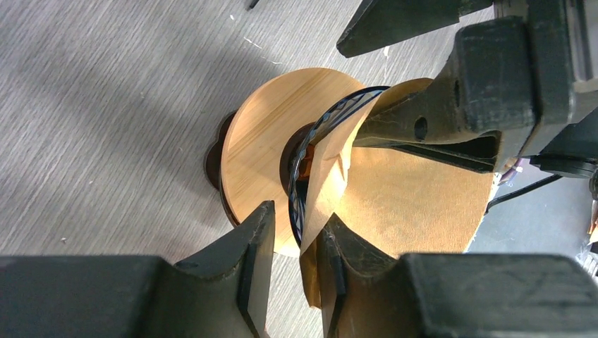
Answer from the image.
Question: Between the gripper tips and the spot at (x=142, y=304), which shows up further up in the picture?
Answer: the gripper tips

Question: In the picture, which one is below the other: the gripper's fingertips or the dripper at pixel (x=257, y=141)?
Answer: the gripper's fingertips

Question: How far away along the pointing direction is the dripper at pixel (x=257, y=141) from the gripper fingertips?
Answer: 0.040 m

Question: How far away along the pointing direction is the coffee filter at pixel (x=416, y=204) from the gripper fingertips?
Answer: 0.009 m

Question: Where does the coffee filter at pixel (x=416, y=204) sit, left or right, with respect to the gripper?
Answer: right

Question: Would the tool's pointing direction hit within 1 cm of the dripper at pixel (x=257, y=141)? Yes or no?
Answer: no

